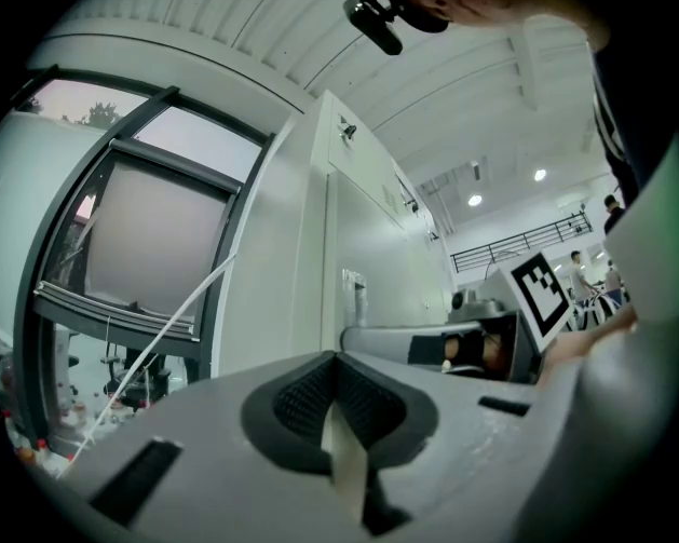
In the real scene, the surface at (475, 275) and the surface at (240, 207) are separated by 664 cm, point to point.
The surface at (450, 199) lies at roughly 447 cm from the camera.
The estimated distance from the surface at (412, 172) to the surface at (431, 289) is 156 cm.
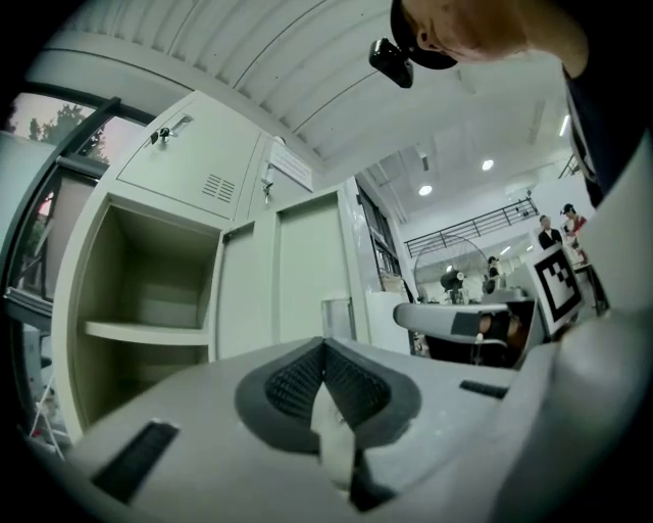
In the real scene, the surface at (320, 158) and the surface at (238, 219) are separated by 168 cm, point to point.
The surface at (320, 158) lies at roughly 159 cm from the camera.
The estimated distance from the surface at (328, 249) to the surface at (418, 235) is 633 cm.
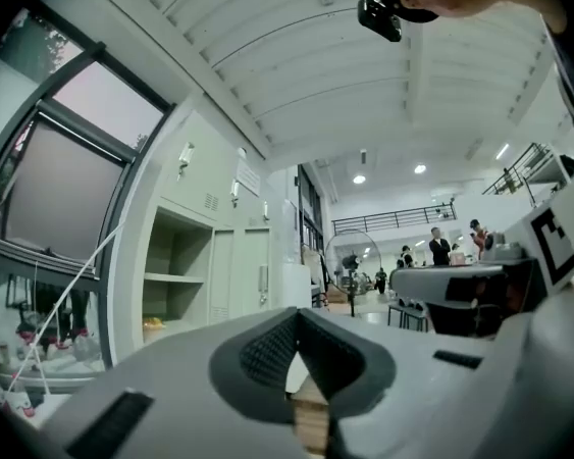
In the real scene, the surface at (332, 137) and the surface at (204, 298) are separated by 195 cm, point to point.
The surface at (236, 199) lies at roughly 76 cm from the camera.
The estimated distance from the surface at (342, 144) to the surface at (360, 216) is 504 cm.
